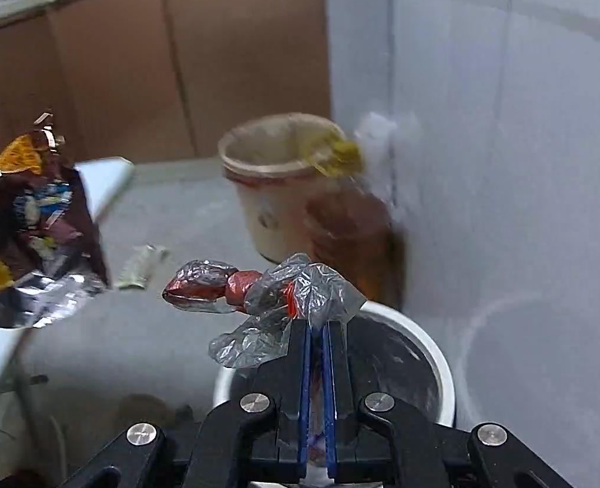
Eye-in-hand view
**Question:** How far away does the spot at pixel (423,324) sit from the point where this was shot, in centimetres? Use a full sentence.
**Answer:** Seen from the camera, the spot at pixel (423,324) lies at a depth of 50.7 centimetres.

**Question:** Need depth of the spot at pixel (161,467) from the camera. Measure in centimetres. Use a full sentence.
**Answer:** From the lens, the spot at pixel (161,467) is about 6.2 centimetres away.

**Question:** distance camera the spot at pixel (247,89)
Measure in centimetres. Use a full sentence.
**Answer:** From the lens, the spot at pixel (247,89) is about 99.2 centimetres away.

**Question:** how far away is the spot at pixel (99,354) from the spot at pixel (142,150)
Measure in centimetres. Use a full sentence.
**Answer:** A straight line from the spot at pixel (142,150) to the spot at pixel (99,354) would be 73.3 centimetres long.

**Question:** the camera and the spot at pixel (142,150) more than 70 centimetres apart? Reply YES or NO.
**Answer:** YES

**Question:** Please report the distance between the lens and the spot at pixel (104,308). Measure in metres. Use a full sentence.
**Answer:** From the viewpoint of this photo, the spot at pixel (104,308) is 0.807 metres away.

